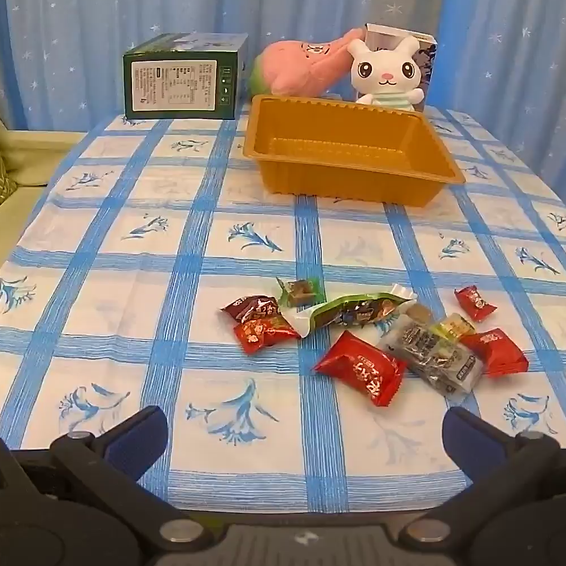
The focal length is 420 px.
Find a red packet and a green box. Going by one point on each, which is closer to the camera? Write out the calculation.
Red packet: at (360, 375), depth ≈ 30.8 cm
Green box: at (180, 79), depth ≈ 62.6 cm
Comparison: 30.8 < 62.6
Answer: red packet
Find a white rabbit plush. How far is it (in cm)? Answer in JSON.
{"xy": [388, 72], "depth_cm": 63.1}
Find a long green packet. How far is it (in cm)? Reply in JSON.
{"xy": [354, 311], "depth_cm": 35.6}
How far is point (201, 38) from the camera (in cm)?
71.6
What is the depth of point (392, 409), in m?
0.315
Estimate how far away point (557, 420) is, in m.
0.314
